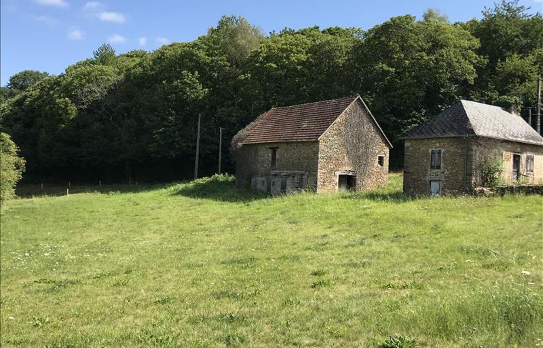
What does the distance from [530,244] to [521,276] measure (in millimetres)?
3561

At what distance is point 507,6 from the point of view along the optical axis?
4766 cm

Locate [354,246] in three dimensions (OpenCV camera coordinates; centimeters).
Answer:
(254, 224, 1273)

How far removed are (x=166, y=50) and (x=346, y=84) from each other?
21084mm

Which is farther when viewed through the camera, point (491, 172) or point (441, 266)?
point (491, 172)

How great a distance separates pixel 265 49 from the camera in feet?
144

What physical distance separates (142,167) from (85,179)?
30.7 feet

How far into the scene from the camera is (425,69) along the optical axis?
1512 inches

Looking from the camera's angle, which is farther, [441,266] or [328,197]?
[328,197]

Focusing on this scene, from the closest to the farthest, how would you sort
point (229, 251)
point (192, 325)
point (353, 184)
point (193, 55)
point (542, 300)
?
point (542, 300)
point (192, 325)
point (229, 251)
point (353, 184)
point (193, 55)

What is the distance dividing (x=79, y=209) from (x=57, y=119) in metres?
26.8

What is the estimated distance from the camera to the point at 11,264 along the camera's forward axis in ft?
45.0

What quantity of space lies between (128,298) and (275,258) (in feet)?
14.2

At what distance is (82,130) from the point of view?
4925 centimetres

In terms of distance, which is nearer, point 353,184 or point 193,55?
point 353,184

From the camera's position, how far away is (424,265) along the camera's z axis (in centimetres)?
976

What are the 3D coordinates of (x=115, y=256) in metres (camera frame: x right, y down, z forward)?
(-5.31, 2.80, 14.09)

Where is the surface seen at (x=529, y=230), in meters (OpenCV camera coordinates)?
(7.78, 1.70, 12.51)

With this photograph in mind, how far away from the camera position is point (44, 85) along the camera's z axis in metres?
56.0

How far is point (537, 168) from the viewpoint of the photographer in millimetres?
26500

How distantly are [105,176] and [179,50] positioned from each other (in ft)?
66.0

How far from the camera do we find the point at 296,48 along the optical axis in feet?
144

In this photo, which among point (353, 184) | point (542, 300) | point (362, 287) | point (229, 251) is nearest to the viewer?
point (542, 300)
